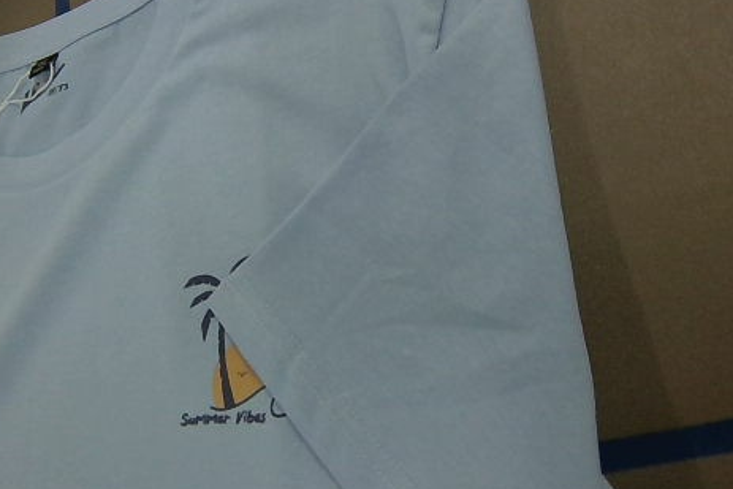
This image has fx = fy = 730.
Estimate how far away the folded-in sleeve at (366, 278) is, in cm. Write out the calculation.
Physical size ≈ 14.7 cm
Edge pixels: (213, 304), (566, 246)
Size in pixels = √((566 − 213)² + (304 − 246)²) = 358 px
Distance = focal length × physical size / size in pixels = 730 × 14.7 / 358 = 30.0 cm
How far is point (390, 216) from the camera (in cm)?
29.7
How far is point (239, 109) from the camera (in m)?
0.343
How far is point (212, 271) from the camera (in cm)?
32.4
